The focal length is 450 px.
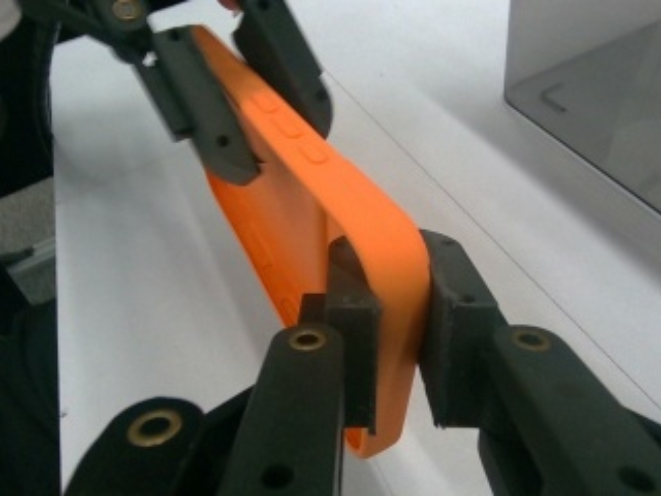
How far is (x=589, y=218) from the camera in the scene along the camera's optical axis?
0.651ft

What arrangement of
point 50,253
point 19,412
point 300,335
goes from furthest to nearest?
point 50,253, point 19,412, point 300,335

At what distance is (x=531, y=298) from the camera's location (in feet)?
0.59

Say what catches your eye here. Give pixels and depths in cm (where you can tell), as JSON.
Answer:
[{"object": "box", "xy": [659, 135], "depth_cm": 21.7}, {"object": "case", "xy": [294, 218]}]

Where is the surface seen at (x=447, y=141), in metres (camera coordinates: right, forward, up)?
(0.066, 0.250, 0.060)

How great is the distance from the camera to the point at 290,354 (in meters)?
0.07

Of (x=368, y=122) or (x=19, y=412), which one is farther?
(x=19, y=412)

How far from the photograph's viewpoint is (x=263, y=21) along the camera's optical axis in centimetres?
12.7

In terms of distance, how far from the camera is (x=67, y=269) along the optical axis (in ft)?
0.81

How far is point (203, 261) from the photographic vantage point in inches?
9.12

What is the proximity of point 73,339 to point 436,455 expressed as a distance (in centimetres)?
17.3

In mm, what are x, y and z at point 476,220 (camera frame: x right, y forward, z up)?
(70, 212, 13)

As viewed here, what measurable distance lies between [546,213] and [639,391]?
0.09 m

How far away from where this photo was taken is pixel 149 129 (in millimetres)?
320

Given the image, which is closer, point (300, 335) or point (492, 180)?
point (300, 335)

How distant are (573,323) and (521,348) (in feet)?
0.41

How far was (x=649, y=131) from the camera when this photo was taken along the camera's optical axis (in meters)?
0.22

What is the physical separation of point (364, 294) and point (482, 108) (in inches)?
8.81
